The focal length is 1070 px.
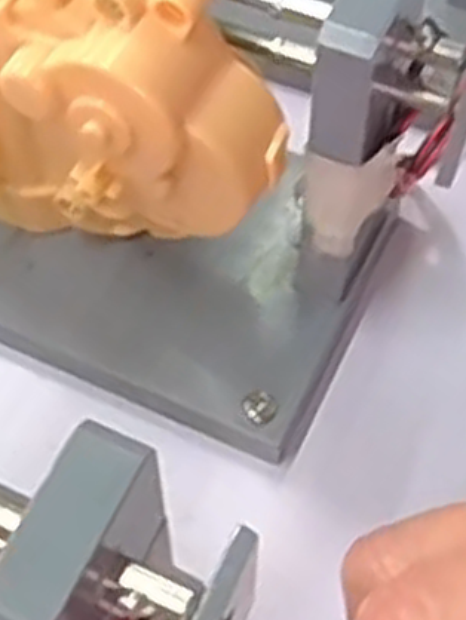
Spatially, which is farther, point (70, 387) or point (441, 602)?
point (70, 387)

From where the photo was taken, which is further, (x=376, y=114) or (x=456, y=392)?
(x=456, y=392)

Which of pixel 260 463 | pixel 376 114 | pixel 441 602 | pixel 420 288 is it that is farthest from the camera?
pixel 420 288

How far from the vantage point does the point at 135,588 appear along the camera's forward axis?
128 mm

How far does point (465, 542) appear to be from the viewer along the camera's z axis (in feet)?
0.54

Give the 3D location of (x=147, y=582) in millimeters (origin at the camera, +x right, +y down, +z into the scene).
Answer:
(-10, 32, 129)

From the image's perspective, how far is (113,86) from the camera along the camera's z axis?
0.565ft

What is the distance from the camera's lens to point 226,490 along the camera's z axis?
0.21m

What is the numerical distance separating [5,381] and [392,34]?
0.362ft

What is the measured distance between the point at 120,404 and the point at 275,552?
0.04 metres

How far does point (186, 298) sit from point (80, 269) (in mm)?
24

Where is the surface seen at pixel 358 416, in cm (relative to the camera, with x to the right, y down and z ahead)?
(2.6, 2.2, 22.3)

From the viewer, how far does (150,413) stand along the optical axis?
0.729ft

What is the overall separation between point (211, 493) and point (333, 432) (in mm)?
28

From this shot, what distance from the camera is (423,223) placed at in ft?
0.81

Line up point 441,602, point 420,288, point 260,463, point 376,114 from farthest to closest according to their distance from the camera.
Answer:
point 420,288 → point 260,463 → point 376,114 → point 441,602

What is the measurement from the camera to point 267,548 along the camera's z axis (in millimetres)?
208

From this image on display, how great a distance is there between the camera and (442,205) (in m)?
0.25

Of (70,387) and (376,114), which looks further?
(70,387)

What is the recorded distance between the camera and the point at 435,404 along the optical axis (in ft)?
0.74

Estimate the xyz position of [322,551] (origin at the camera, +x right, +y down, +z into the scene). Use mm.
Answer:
(17, 46, 208)

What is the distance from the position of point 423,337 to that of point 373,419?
0.89 inches
